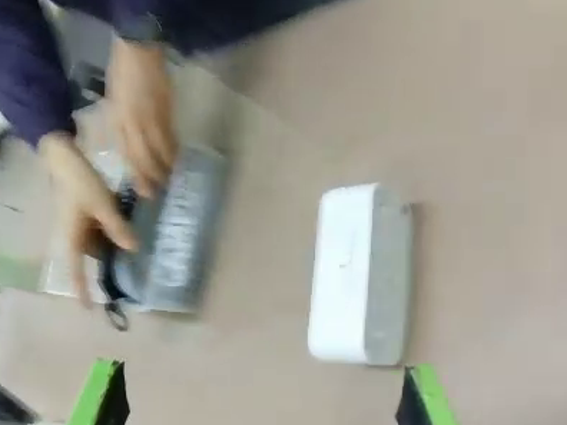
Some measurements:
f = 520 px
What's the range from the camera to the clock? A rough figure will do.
The camera is 365 mm from the clock.

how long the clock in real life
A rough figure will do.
Somewhere around 136 mm.

